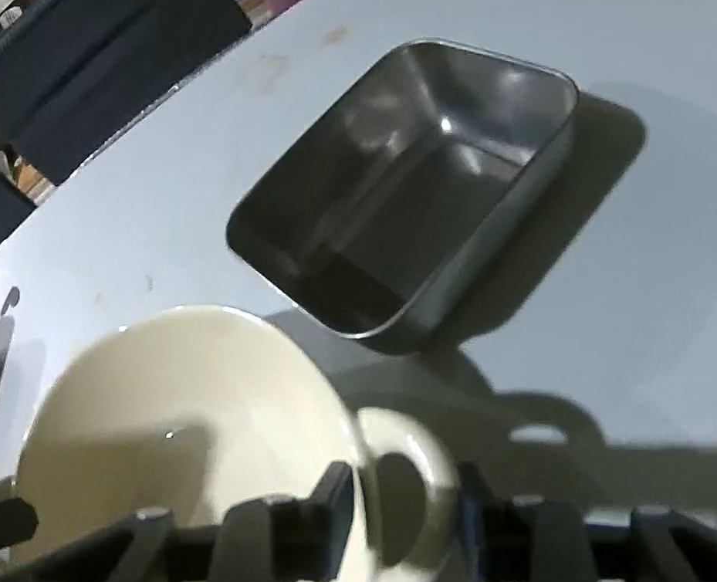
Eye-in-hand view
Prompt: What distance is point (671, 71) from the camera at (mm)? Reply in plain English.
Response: 244 mm, roughly.

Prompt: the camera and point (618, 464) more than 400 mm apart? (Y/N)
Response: N

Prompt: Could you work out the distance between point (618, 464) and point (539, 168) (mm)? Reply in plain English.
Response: Around 110 mm.

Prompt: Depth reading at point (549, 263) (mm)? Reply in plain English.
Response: It's 221 mm away.

